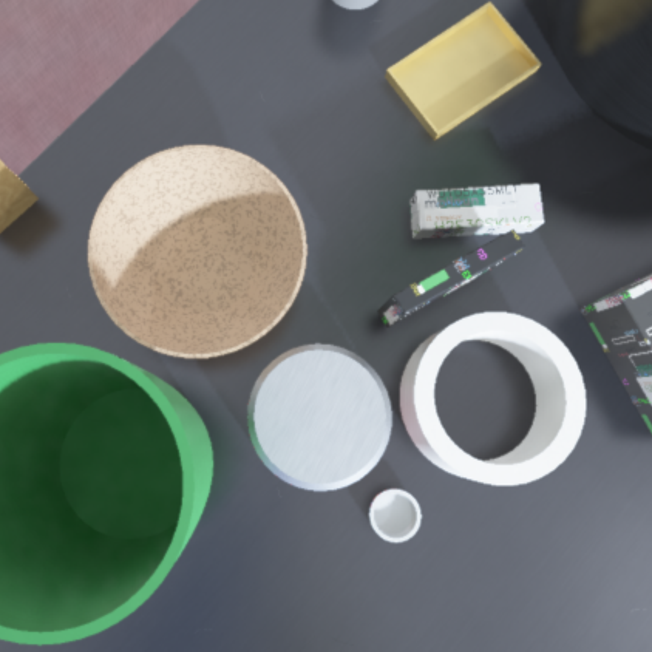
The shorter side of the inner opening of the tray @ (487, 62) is 53 millimetres.
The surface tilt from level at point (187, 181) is 53°.
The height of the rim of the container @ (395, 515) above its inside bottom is 10 millimetres.
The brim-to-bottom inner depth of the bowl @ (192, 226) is 45 millimetres.
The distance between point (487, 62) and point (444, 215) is 125 millimetres.
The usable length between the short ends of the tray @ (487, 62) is 85 millimetres.
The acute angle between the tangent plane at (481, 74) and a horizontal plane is 0°.
